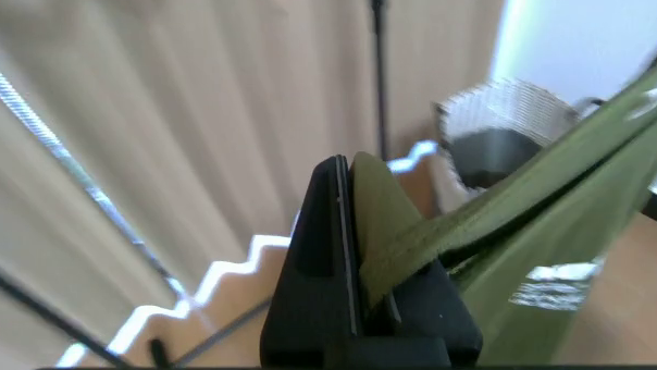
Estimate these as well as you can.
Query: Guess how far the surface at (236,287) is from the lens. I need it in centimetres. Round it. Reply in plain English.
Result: From the lens, the surface at (236,287) is about 114cm away.
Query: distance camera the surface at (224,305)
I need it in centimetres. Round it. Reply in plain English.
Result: Measured from the camera, the surface at (224,305) is 110cm away.
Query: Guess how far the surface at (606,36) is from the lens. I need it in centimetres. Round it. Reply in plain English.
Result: The depth of the surface at (606,36) is 102cm.
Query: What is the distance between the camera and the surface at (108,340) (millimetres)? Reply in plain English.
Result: Along the camera's viewing axis, the surface at (108,340) is 1011mm out.
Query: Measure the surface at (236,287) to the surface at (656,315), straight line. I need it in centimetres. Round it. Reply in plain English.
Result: Measured point to point, the surface at (236,287) and the surface at (656,315) are 116cm apart.
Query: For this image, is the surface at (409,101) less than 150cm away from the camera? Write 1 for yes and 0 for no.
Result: 1
